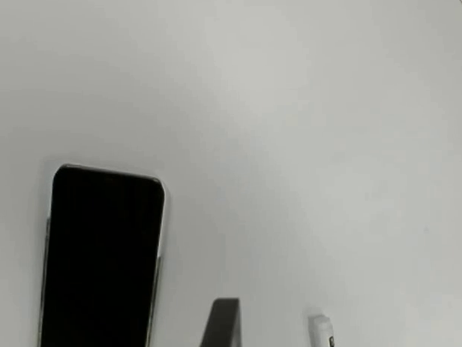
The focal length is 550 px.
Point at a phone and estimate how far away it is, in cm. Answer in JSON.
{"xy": [107, 204], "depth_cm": 36.6}
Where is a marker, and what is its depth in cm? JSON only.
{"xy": [324, 339], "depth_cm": 41.4}
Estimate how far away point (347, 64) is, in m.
0.370
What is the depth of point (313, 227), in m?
0.397
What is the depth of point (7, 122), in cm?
34.7
